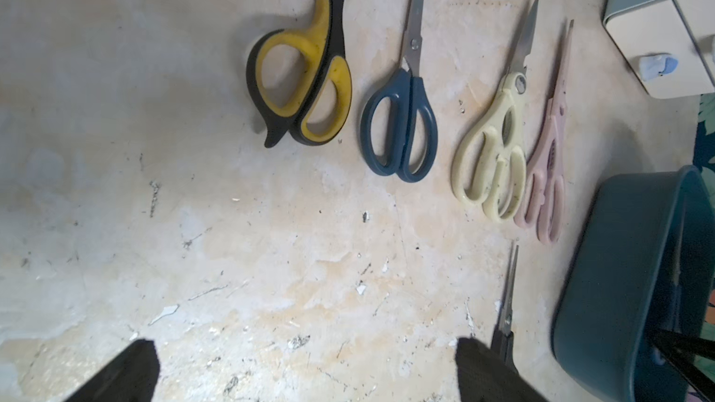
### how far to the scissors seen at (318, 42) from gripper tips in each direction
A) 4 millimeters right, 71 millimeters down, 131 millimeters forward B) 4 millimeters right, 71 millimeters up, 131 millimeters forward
B)

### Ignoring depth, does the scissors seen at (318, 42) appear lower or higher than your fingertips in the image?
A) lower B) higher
B)

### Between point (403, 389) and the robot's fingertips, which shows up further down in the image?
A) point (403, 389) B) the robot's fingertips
A)

